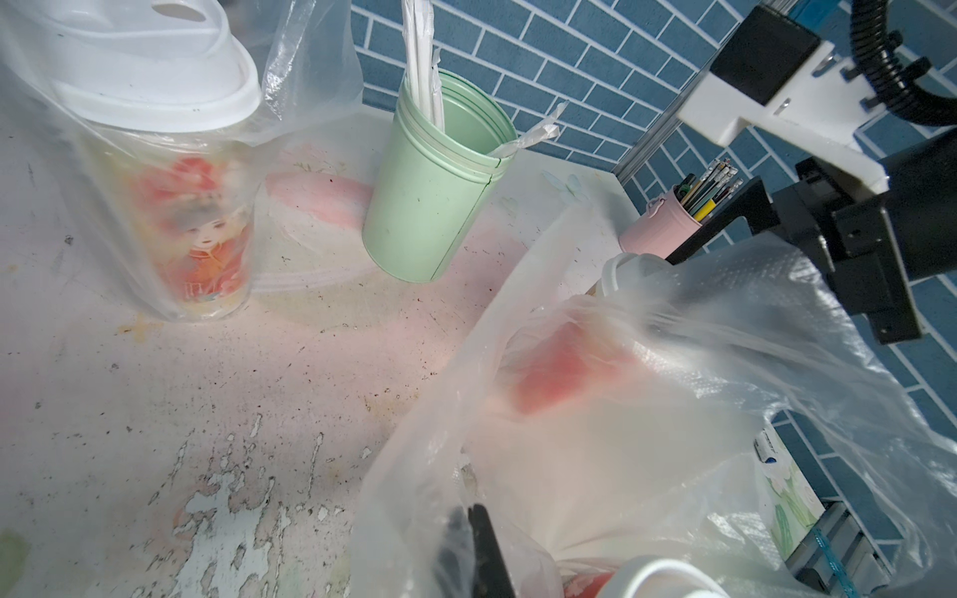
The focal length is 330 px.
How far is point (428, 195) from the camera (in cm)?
29.1
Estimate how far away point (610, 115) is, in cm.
69.7
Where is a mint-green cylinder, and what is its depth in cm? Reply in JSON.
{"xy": [440, 175], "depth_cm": 27.5}
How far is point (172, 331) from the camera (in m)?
0.249
